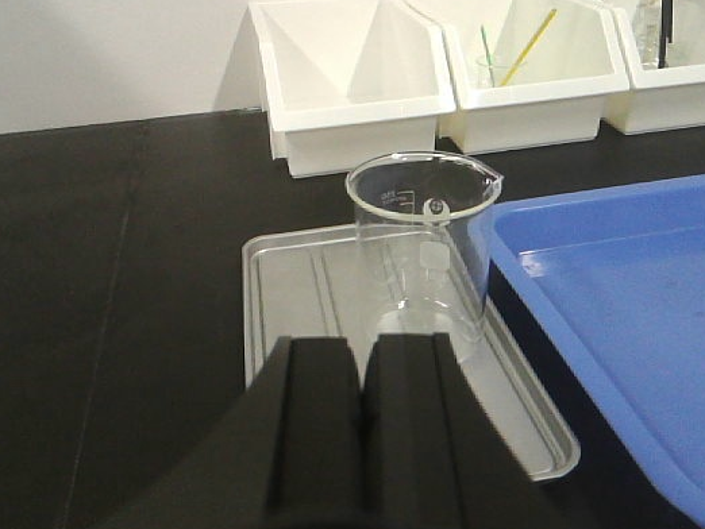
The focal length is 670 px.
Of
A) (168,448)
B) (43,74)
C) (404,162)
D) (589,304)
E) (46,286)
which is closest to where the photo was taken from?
(168,448)

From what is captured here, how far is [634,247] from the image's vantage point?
1.458 ft

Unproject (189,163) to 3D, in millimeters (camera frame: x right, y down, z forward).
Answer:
(-151, -93, 610)

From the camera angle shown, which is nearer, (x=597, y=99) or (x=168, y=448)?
(x=168, y=448)

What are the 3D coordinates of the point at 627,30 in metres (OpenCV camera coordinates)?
(0.241, -0.205, 0.568)

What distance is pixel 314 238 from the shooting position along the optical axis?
47.2 centimetres

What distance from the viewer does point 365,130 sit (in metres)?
0.550

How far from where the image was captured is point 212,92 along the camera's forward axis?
724 mm

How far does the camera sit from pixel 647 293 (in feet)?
1.328

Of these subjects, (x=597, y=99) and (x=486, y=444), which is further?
(x=597, y=99)

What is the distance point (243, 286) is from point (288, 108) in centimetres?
33.4

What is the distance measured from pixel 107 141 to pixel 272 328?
37.7 cm

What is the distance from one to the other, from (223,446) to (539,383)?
10.71 inches

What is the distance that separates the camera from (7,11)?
64.6cm

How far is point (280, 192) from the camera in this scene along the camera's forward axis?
551 mm

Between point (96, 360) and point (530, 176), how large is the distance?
362 mm

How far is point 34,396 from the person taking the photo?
1.180 ft

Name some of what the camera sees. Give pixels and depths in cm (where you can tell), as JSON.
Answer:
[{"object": "glass beaker", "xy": [422, 240]}, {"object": "metal tray", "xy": [299, 296], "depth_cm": 42.0}]
